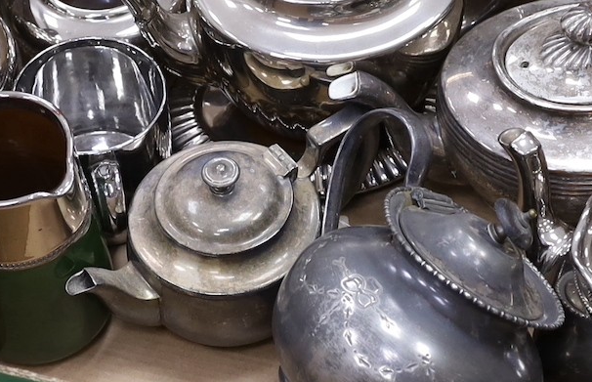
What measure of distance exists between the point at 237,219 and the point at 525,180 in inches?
6.4

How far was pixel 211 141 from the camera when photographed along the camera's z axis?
0.90 metres

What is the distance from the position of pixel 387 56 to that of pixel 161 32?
0.15m

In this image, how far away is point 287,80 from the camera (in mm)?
816

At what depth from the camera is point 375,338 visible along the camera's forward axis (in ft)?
2.27

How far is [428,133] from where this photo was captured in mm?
808

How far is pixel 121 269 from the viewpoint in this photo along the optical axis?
79cm

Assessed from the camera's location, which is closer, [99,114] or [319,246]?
[319,246]

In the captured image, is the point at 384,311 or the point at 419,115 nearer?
the point at 384,311

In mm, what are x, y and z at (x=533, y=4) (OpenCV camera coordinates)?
(147, -115, 851)

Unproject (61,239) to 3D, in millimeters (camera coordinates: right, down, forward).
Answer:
(-128, 26, 754)

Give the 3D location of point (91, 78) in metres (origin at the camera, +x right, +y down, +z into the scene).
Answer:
(-0.13, -0.07, 0.89)

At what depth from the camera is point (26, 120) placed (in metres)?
0.77

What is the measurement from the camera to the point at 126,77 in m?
0.89

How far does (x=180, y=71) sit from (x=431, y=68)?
16 centimetres

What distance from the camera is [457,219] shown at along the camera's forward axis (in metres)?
0.70

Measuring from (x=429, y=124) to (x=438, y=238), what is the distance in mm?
165

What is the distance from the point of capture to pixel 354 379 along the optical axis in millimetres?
690

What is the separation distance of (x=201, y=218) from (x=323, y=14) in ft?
0.47

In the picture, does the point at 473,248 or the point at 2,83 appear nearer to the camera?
the point at 473,248

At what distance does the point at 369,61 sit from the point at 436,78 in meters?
0.07
